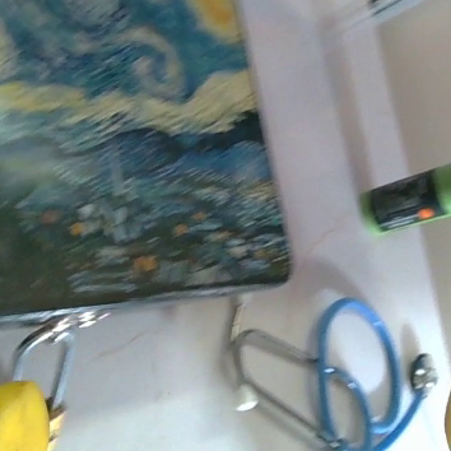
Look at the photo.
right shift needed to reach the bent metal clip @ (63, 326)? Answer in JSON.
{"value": false}

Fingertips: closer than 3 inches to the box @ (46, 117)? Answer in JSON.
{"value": false}

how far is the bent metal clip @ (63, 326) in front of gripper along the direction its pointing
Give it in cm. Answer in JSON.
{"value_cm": 7.2}

